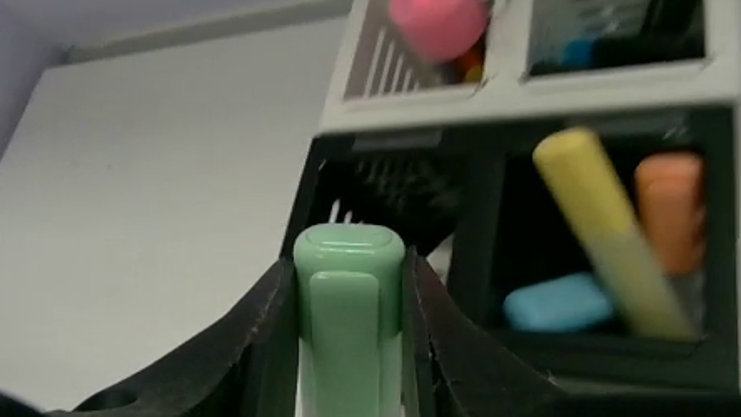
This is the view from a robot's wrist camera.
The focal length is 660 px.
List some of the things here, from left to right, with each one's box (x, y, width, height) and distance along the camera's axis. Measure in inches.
1. black plastic basket: [282, 105, 457, 287], 10.9 in
2. blue eraser: [502, 274, 112, 60], 10.1 in
3. black marker: [529, 35, 175, 42], 12.6 in
4. blue eraser: [561, 38, 33, 30], 13.3 in

